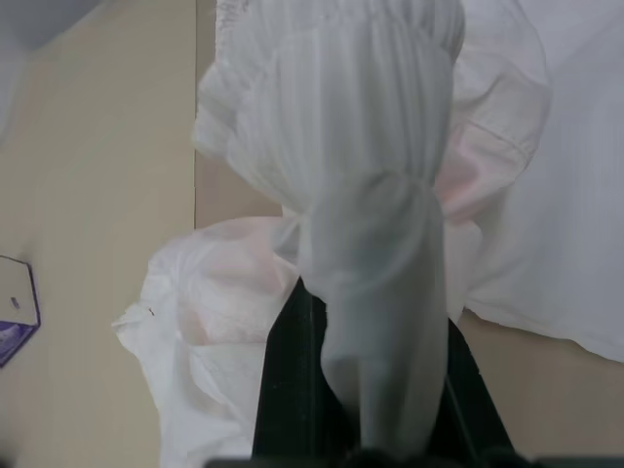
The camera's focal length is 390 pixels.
Prompt: Could you check which is nearer to the camera, point x=248, y=324 or point x=579, y=220?
Response: point x=248, y=324

Prompt: Could you check which is nearer to the camera, point x=577, y=40 or point x=587, y=264?
Response: point x=587, y=264

Prompt: Point x=578, y=143 is how far from the camera in cm?
Response: 17.4

Prompt: How far is point x=607, y=114 from where the picture was taken in cm?
Response: 17.2

Prompt: Estimate depth: point x=492, y=261. Use cm.
Response: 16.0

Prompt: Checking: how far is point x=248, y=324 from point x=587, y=264 in cm?
Response: 14.1

